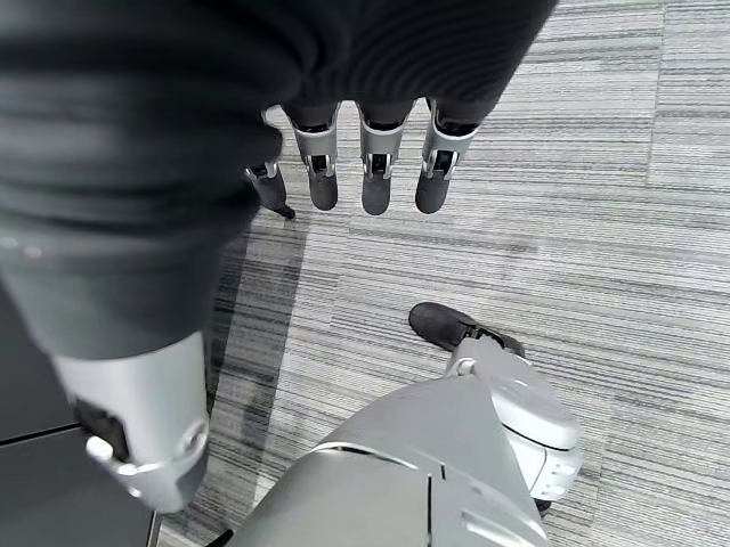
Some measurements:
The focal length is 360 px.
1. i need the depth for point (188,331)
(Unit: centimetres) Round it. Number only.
6
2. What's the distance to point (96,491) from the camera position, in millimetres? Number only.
416
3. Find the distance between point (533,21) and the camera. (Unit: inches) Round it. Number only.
3
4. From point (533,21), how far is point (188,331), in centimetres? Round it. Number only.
9
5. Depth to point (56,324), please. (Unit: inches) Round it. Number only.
2
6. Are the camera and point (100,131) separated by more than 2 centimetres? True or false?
true
